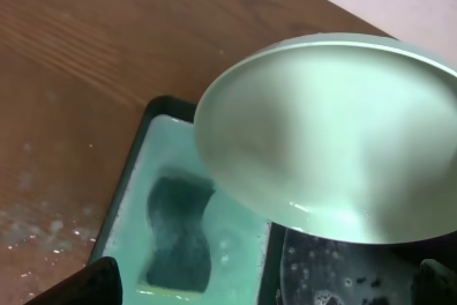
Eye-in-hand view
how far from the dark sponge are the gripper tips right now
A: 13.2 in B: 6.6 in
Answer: A
